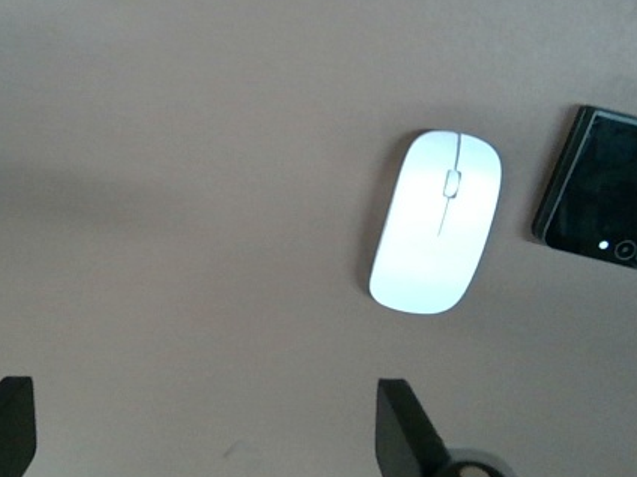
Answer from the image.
Is the breadth of the white oval mouse smaller than 3.8 in?
Yes

I need the length of the white oval mouse. A rough figure will do.
4 in

What is the depth value of the small black phone? A rough figure will do.
13 in

